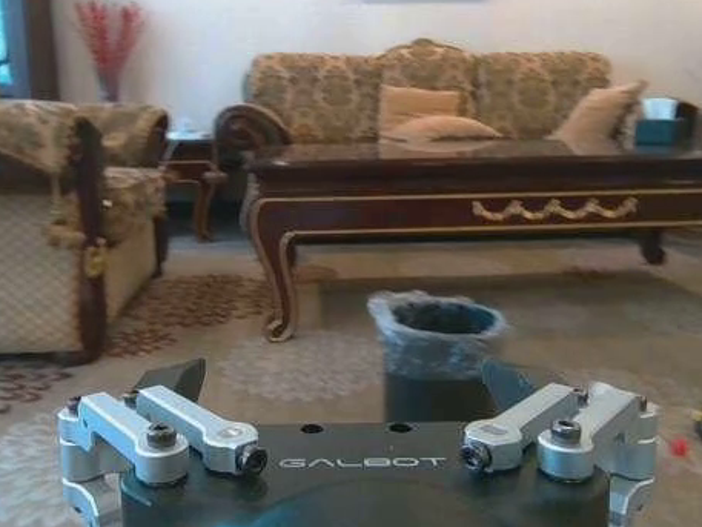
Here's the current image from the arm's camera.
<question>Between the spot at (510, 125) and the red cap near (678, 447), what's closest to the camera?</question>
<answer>That's the red cap near (678, 447).</answer>
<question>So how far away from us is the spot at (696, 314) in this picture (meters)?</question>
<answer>1.960 m from the camera.</answer>
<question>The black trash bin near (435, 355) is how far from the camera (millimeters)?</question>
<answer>Maybe 1049 mm.</answer>
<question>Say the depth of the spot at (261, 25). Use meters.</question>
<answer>Around 3.500 m.</answer>
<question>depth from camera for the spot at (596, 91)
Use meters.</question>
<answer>Maybe 3.261 m.</answer>
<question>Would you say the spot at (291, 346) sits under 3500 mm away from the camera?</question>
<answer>yes</answer>
